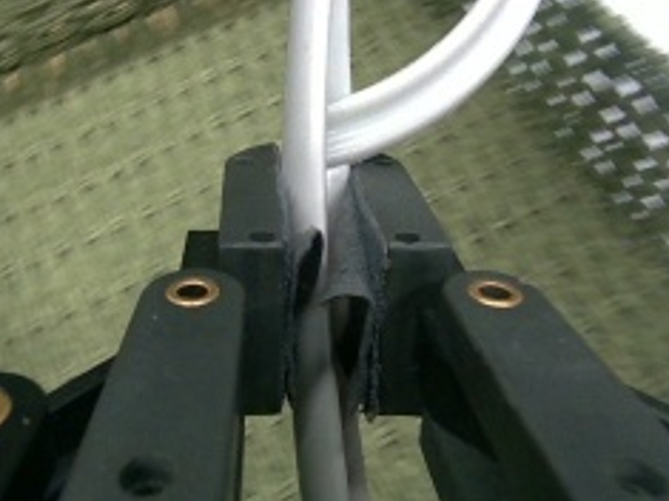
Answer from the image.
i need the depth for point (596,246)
Roughly 23.7 cm.
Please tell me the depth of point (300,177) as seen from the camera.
Roughly 9.9 cm.
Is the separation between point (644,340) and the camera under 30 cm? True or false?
True.
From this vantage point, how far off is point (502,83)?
Roughly 26.4 cm.
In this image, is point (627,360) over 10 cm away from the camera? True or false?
True.
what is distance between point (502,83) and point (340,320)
Roughly 19.9 cm.
